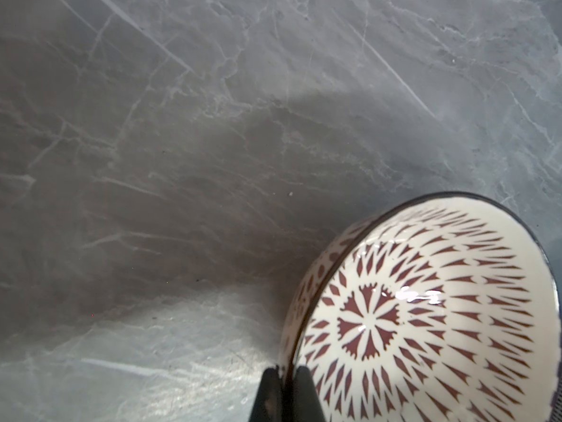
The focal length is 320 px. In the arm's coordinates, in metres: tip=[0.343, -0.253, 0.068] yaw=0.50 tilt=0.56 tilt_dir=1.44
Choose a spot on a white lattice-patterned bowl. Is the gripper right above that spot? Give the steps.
White lattice-patterned bowl: at (424, 329)
Spot straight below the gripper: (250, 321)
Error right in the image ≈ 0.073 m
Error up in the image ≈ -0.004 m
Image right, in the arm's axes = (cos(yaw), sin(yaw)) = (cos(0.50), sin(0.50)) = (0.878, 0.479)
Image up, in the arm's axes = (-sin(yaw), cos(yaw)) = (-0.479, 0.878)
Move = error right × image right + error up × image up = 0.073 × (0.878, 0.479) + (-0.004) × (-0.479, 0.878) = (0.066, 0.031) m
Target = tip + move = (0.343, -0.253) + (0.066, 0.031) = (0.409, -0.222) m
Distance to move = √(0.066² + 0.031²) = 0.073 m
Lined up (within 0.02 m)? 0.073 ≥ 0.02, so no
